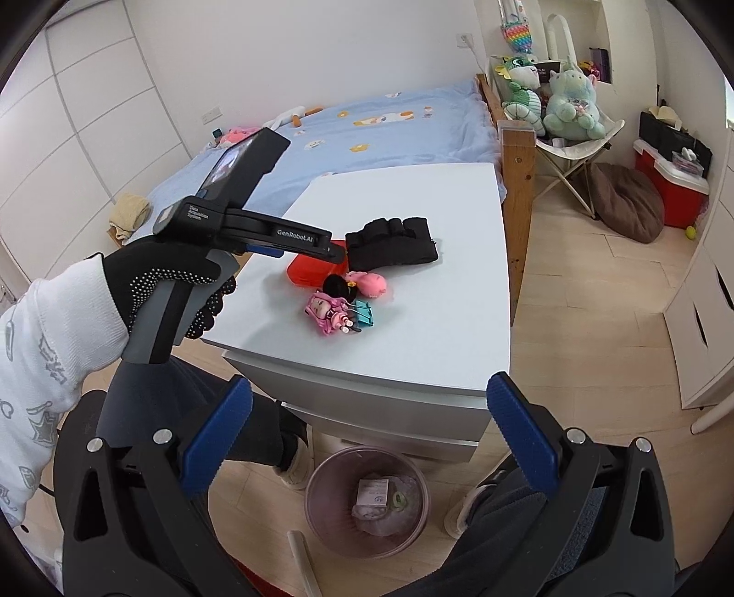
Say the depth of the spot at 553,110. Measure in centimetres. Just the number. 73.6
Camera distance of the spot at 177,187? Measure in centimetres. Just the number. 119.8
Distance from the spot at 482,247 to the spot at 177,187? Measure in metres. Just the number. 1.572
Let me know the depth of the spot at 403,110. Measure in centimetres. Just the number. 108.2
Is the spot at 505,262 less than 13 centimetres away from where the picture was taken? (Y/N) N
